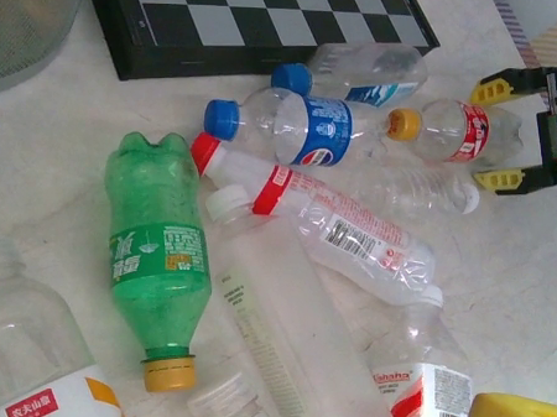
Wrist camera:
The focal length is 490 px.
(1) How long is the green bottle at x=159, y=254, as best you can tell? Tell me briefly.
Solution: 6.0 inches.
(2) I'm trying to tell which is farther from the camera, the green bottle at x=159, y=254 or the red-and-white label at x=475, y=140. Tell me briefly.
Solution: The red-and-white label is further away.
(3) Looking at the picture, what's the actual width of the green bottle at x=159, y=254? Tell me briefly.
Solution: It's about 2.2 inches across.
